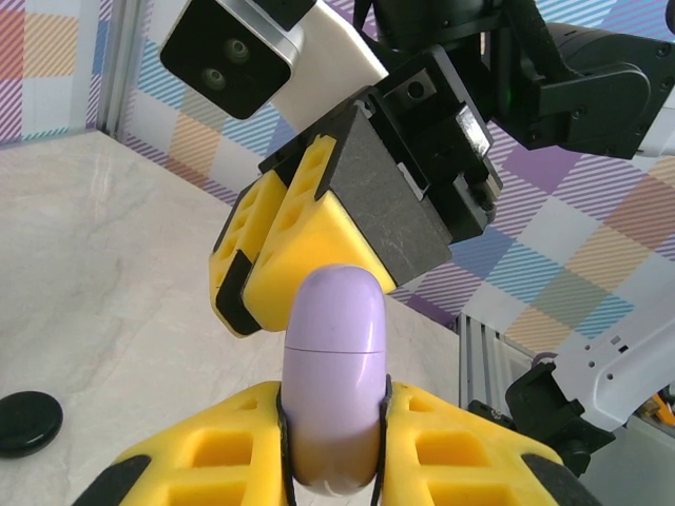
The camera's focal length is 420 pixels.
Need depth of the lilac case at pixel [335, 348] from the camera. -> 73 mm
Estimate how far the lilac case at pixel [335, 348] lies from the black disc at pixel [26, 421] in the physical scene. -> 333 mm
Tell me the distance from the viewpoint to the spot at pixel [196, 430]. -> 70 mm
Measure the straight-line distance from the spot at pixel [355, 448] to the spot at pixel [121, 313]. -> 423 mm
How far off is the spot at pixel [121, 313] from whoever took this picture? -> 431 mm
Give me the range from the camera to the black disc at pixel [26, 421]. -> 298 mm
